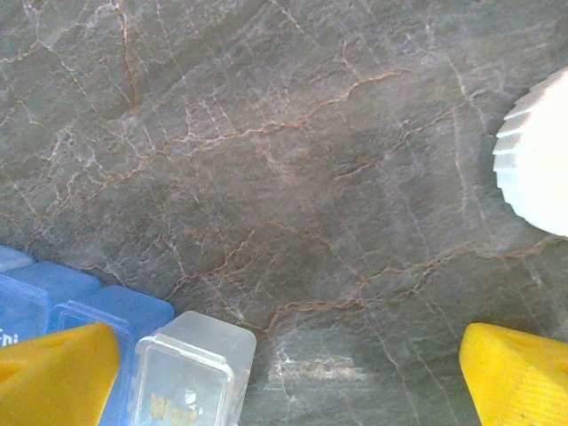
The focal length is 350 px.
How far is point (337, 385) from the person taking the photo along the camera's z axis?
4.10 inches

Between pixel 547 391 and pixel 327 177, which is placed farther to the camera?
pixel 327 177

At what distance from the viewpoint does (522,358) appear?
2.82 inches

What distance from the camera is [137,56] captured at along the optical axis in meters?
0.11

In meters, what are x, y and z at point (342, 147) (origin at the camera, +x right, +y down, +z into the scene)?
(0.015, -0.017, 0.096)

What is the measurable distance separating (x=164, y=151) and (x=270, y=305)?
0.06m

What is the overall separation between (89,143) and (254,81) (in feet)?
0.20

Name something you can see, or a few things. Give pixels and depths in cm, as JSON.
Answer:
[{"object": "white ribbed round cap", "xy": [537, 169], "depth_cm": 7.2}]

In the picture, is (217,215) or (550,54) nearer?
(550,54)

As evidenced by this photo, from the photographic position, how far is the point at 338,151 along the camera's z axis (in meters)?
0.10

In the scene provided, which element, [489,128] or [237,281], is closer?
[489,128]

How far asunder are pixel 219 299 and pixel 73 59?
9.2 centimetres

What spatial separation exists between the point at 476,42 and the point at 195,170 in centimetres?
8.3

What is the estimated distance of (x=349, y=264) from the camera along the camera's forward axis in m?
0.10

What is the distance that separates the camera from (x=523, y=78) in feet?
0.27

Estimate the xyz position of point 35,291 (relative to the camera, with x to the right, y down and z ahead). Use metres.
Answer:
(-0.073, 0.024, 0.100)

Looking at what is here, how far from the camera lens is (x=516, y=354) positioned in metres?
0.07

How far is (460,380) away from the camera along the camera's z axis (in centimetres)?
9.5
